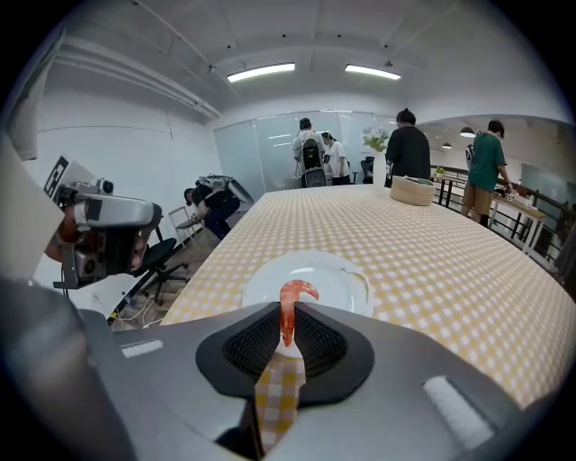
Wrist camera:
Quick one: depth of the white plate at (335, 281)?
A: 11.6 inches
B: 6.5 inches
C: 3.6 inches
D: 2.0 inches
B: 6.5 inches
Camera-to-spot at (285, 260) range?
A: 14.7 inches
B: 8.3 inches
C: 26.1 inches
B: 8.3 inches
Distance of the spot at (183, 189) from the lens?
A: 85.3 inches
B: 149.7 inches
A: 85.3 inches
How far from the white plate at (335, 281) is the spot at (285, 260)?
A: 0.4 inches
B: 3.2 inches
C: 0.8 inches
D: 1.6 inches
B: 3.2 inches
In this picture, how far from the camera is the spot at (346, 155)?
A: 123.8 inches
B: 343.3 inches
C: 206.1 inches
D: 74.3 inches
A: 123.8 inches
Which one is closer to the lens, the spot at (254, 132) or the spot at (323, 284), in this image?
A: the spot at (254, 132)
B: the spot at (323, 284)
B: the spot at (323, 284)
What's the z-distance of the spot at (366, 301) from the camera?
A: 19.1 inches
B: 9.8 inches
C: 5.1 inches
C: 5.1 inches
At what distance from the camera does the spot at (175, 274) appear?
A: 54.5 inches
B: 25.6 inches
A: 54.5 inches
